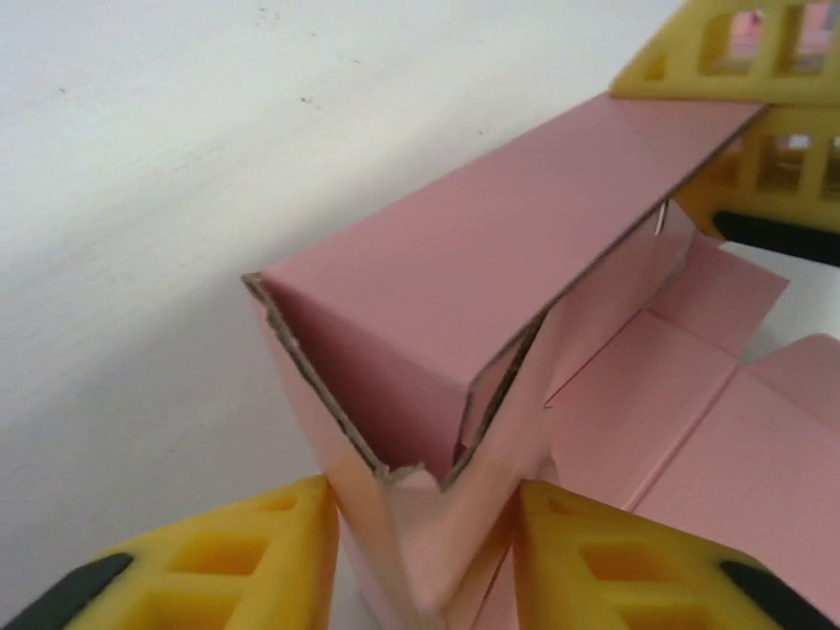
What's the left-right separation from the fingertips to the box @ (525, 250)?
Right 1.2 cm
